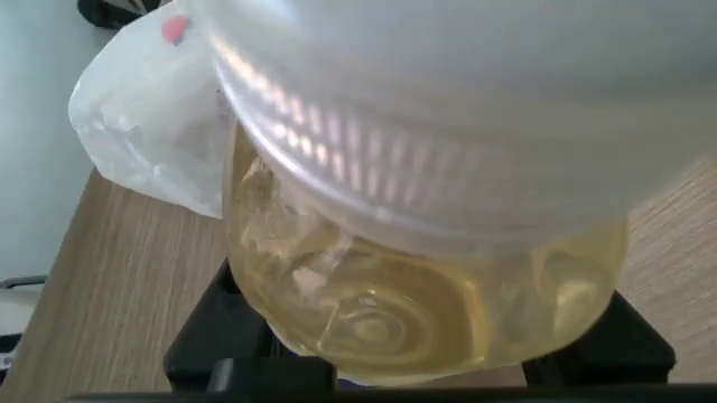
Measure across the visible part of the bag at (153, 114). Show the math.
Actual size ≈ 15.6 cm
Edges: (114, 37), (203, 214)
Apparent size = √((203 - 114)² + (214 - 37)²) = 198 px
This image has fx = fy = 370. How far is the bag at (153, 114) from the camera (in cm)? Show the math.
Distance = focal length · actual size / apparent size = 370 · 15.6 / 198 = 29.2 cm
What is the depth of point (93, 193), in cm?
31.2
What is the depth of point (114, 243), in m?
0.289
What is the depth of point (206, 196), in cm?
28.1
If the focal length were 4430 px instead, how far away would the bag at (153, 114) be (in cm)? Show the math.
Distance = focal length · actual size / apparent size = 4430 · 15.6 / 198 = 349.0 cm
